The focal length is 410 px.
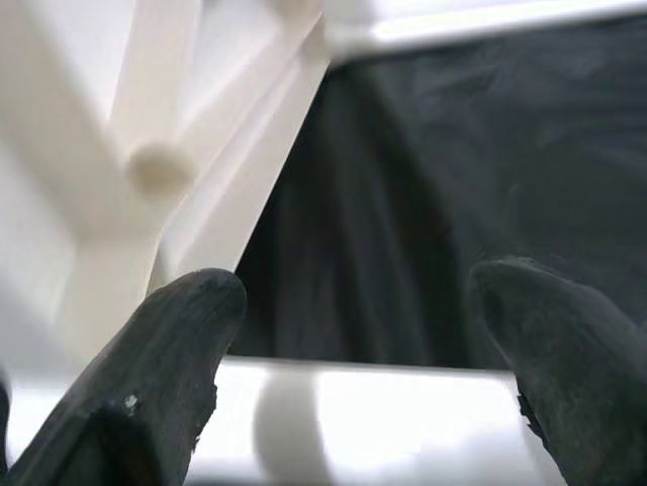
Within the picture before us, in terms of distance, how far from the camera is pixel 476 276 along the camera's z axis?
100 mm

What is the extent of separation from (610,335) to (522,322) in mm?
17

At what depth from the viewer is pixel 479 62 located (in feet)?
1.416

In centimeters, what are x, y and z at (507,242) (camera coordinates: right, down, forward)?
(9.9, 0.3, 21.9)

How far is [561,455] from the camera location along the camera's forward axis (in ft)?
0.237

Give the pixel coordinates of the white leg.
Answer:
(354,425)

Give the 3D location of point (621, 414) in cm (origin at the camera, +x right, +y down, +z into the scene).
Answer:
(4.3, 2.6, 5.9)

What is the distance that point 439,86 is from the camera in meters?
0.414

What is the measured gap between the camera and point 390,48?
461 millimetres

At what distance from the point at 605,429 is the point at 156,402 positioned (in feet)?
0.222

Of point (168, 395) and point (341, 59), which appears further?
point (341, 59)

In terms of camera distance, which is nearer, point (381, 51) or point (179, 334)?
point (179, 334)

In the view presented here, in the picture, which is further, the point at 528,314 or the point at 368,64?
the point at 368,64

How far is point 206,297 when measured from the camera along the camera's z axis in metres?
0.080

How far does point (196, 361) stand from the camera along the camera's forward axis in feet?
0.240

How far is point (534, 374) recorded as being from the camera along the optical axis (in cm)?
7.7

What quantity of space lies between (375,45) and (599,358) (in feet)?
1.518
